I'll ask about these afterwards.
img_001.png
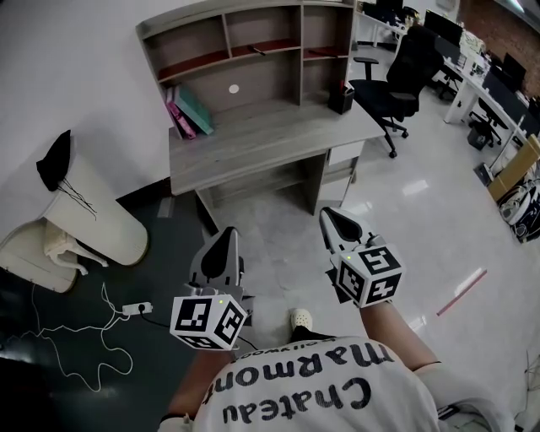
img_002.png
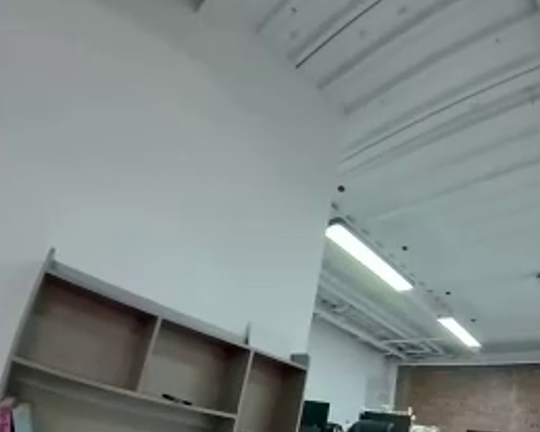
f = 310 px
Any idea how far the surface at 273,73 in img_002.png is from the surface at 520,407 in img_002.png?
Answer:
Measured point to point, the surface at 273,73 in img_002.png and the surface at 520,407 in img_002.png are 5.60 meters apart.
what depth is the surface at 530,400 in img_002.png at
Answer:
The scene depth at the surface at 530,400 in img_002.png is 3.48 meters.
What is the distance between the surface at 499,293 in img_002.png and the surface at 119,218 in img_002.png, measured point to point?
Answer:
The direct distance between the surface at 499,293 in img_002.png and the surface at 119,218 in img_002.png works out to 4.08 meters.
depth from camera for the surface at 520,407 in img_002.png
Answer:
Along the camera's viewing axis, the surface at 520,407 in img_002.png is 3.51 meters out.
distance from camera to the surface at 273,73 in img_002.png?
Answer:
In camera coordinates, the surface at 273,73 in img_002.png has a depth of 1.74 meters.
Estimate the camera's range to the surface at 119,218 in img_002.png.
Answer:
The estimated depth of the surface at 119,218 in img_002.png from the camera is 0.93 meters.
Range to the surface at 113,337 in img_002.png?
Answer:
The surface at 113,337 in img_002.png sits 0.78 meters from the camera.
